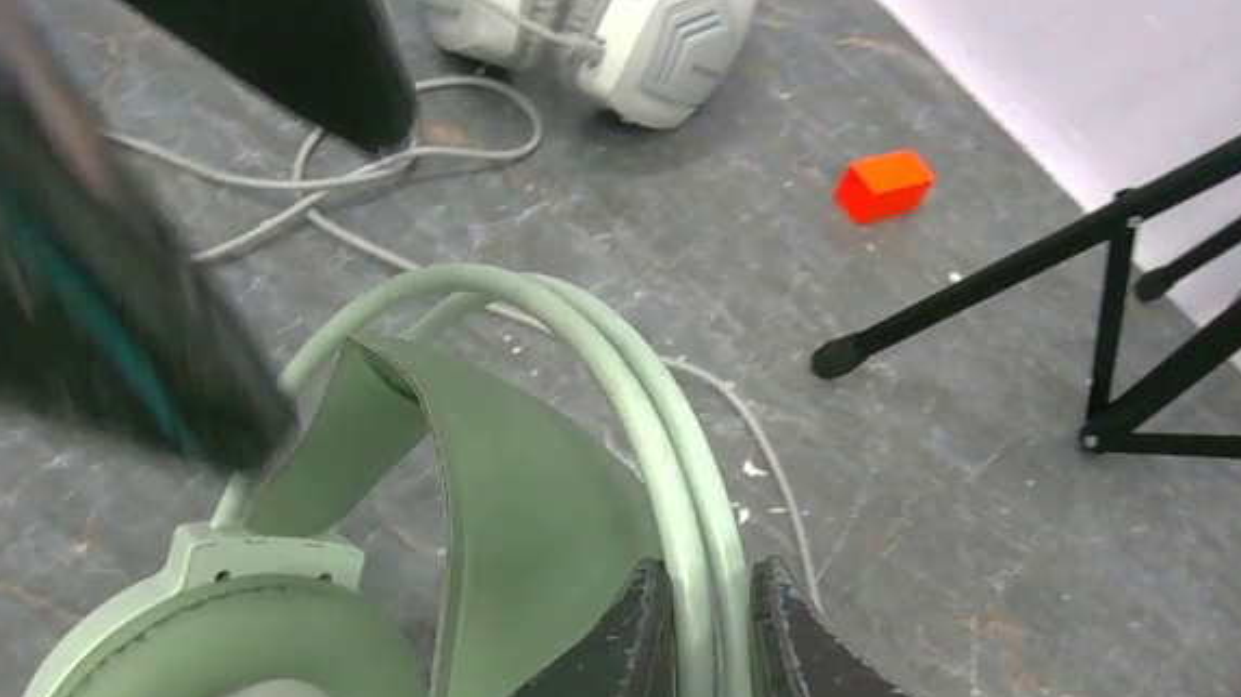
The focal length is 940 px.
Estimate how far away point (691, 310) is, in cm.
46.4
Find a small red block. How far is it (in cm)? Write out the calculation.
Position in the image: (891, 178)
Edge pixels: (837, 198), (931, 172)
Size in the image = √((931 − 837)² + (198 − 172)²) = 98 px
Physical size ≈ 5.8 cm
Distance from the camera = focal length × physical size ÷ size in the image = 940 × 5.8 ÷ 98 = 55.6 cm
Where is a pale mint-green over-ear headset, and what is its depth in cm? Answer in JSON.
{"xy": [252, 617], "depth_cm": 23.8}
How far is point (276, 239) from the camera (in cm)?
40.5
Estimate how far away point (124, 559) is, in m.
0.320
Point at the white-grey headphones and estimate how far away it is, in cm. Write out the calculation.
Position in the image: (655, 31)
Edge pixels: (432, 37), (746, 37)
Size in the image = 746 − 432 = 314 px
Physical size ≈ 15.9 cm
Distance from the camera = focal length × physical size ÷ size in the image = 940 × 15.9 ÷ 314 = 47.6 cm
